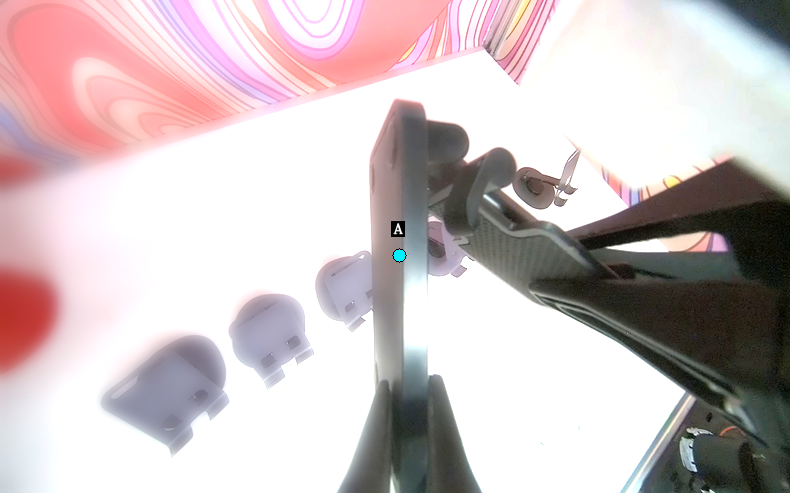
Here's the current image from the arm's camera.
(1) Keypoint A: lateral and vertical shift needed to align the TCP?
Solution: 0.1 centimeters to the right, 5.0 centimeters up
